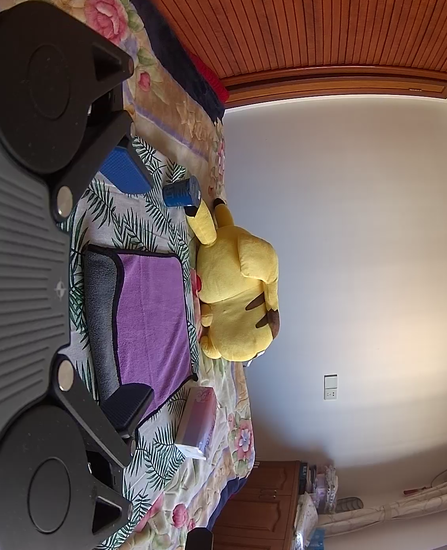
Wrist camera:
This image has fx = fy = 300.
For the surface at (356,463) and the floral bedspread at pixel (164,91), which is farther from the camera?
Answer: Looks like the surface at (356,463).
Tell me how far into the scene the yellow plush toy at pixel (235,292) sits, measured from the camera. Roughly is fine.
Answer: Close to 81 centimetres.
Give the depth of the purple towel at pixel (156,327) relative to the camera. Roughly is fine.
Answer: That's 53 centimetres.
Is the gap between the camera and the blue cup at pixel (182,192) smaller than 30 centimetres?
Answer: No
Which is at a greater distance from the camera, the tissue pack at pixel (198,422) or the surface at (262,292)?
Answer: It's the surface at (262,292).
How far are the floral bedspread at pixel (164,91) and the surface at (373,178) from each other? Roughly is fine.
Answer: They're about 154 centimetres apart.
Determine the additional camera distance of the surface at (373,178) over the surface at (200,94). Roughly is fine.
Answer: Around 87 centimetres, I think.
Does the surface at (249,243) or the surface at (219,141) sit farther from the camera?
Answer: The surface at (219,141) is the more distant one.
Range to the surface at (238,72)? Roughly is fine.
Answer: The surface at (238,72) sits about 82 centimetres away.
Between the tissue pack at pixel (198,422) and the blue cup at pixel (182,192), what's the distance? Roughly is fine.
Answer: The distance is about 49 centimetres.
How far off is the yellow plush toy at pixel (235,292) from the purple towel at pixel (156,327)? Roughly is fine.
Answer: The distance is about 32 centimetres.
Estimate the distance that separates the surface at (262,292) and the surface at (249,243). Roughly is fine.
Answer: approx 16 centimetres
